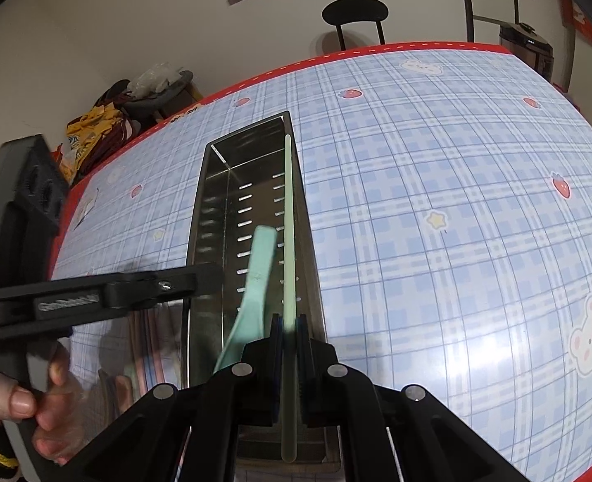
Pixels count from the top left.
Are the camera and pixel x=141, y=393 separated by more than 7 cm? True or false?

true

How far is pixel x=141, y=393 away from pixel x=355, y=107, in centimetres?

38.5 cm

Quick one: pixel x=336, y=335 or pixel x=79, y=251, which is farther out from the camera?

pixel x=79, y=251

Find the distance between pixel x=336, y=335 and pixel x=79, y=251. I need it in centimetres.

48.2 cm

Estimate how far from the lens pixel x=227, y=229 is. I need it in centimetres.

23.4 cm

Tell me the depth offset from pixel x=300, y=133 to pixel x=147, y=200. I need it in centimetres.

4.9 cm

